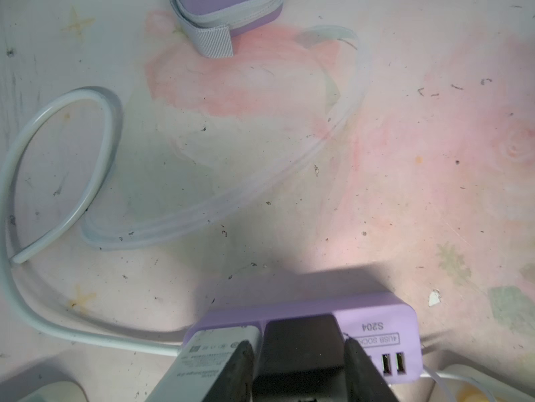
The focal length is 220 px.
1. how far is the purple power strip at (375, 319) off the gripper centerline, left or right (centimeters)?
5.1 to the right
2. How far should the end effector advance along its axis to be level with the purple power strip at (375, 319) (centimeters)?
4.1
